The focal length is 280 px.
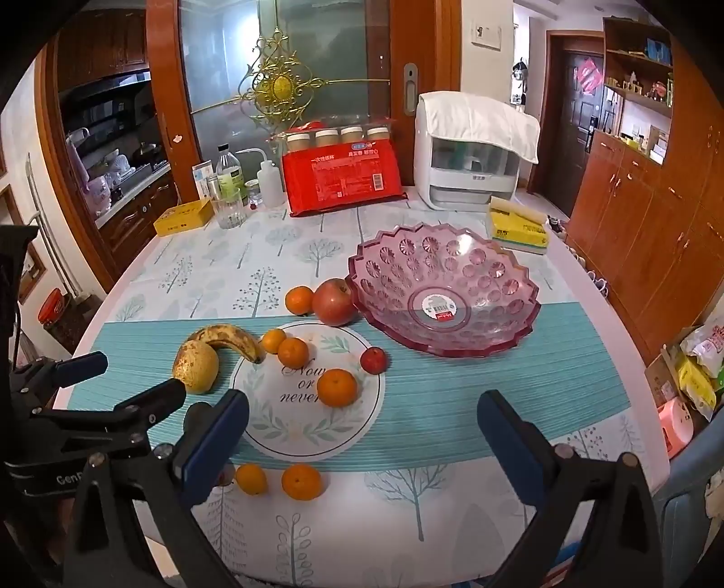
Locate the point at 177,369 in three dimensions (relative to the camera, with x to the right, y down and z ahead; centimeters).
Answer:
(-23.3, 7.4, 28.6)

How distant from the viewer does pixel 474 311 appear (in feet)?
1.324

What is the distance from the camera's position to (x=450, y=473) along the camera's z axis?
25.1cm

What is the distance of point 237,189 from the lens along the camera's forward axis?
659 millimetres

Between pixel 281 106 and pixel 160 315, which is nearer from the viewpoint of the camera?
pixel 160 315

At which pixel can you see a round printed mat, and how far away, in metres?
(303, 421), 0.300 metres

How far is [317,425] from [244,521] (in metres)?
0.147

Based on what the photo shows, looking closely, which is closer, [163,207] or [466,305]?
[466,305]

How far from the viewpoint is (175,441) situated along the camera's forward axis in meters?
0.268

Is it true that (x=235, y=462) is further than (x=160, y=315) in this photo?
No

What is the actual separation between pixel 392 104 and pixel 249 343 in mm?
699

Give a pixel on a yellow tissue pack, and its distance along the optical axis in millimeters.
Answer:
(518, 226), 496 millimeters

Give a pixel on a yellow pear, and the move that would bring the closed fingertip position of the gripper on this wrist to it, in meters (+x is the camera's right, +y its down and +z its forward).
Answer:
[196,365], offset (-0.208, 0.031, 0.164)

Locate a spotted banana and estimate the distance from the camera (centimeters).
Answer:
(226, 339), 35.4 centimeters

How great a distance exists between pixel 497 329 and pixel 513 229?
0.934ft

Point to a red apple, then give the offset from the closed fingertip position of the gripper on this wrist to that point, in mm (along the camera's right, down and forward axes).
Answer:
[334, 302], offset (-39, -48, 234)

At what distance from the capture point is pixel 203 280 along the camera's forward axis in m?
0.488

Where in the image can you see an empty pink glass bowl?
(446,294)

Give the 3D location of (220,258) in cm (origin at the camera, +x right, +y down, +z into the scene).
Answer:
(-30.9, -11.5, 53.6)

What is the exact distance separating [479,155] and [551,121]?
9.552ft

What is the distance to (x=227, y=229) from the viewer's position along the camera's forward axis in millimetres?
624

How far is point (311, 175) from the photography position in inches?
22.68

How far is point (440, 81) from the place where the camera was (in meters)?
0.523
